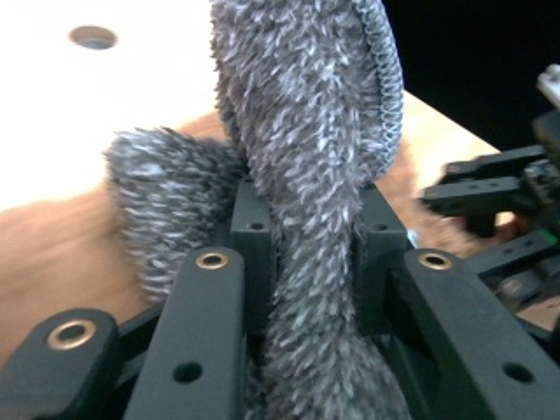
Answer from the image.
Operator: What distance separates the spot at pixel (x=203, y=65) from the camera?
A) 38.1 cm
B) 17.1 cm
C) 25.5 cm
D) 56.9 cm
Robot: A
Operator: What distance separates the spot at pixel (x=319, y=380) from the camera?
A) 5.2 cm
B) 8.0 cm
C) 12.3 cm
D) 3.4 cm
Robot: B
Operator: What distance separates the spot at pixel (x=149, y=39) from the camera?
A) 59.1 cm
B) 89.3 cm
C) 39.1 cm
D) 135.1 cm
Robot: C
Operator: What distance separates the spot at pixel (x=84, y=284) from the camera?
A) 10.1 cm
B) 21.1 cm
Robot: B
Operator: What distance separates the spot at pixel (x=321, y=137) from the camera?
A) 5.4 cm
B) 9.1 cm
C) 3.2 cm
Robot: B
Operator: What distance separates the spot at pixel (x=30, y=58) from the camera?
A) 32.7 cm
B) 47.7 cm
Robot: A
